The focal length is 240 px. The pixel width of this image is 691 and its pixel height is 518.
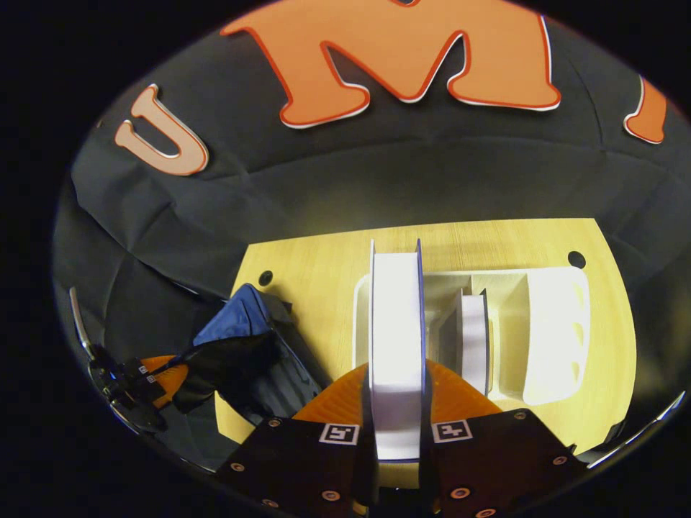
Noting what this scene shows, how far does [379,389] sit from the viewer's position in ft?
0.365

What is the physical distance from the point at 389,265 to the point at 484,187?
13.98 inches

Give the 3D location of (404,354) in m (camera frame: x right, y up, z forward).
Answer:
(0.032, -0.063, 0.120)

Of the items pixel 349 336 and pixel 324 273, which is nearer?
pixel 349 336

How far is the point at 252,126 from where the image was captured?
0.271 meters

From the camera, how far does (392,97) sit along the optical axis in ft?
0.700

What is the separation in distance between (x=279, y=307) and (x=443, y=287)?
1.225ft

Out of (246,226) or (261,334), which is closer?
(261,334)

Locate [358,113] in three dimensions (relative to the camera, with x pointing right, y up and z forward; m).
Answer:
(0.005, 0.218, 0.247)

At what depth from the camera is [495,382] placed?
1.012ft

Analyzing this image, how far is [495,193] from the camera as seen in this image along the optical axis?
0.373m

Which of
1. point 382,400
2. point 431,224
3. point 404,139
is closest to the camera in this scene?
point 382,400

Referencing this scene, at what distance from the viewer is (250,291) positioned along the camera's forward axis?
489mm

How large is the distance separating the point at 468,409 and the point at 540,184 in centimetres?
47.5

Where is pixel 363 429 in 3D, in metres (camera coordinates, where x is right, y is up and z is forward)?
(0.003, -0.074, 0.065)

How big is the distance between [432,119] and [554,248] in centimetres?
47.4

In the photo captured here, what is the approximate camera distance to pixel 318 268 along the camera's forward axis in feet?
1.957

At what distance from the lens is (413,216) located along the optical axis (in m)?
0.511

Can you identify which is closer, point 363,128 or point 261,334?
point 363,128

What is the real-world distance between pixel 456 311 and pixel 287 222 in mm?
473

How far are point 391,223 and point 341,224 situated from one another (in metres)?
0.124

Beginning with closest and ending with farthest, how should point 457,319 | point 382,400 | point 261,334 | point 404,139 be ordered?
point 382,400 → point 457,319 → point 404,139 → point 261,334

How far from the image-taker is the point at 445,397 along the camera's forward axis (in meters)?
0.083
